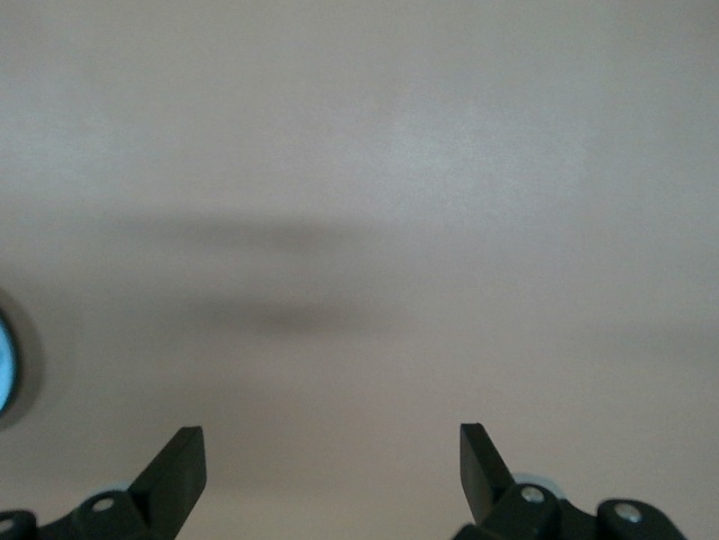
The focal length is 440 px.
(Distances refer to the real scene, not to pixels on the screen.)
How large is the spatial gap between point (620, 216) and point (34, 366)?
26.16 inches

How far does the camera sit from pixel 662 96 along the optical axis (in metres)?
0.42

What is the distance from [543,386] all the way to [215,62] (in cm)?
48.6

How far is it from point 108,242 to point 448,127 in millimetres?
377

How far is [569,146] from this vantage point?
435mm

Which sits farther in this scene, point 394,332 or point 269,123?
point 394,332

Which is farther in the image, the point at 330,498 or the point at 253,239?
the point at 330,498

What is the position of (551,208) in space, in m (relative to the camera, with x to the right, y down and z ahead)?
(0.195, -0.065, 0.447)

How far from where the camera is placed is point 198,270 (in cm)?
46.7

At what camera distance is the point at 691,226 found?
0.45 metres

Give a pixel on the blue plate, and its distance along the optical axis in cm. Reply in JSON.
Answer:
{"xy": [6, 365], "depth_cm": 47.2}

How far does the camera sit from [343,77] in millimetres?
427

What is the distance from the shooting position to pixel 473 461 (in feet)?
0.43

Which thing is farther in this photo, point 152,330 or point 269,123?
point 152,330

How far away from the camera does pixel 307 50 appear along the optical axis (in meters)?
0.42

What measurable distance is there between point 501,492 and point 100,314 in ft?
1.61

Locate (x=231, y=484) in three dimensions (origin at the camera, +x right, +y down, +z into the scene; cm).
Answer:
(-15.5, 25.3, 51.5)

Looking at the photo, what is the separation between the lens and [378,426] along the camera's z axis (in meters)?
0.50
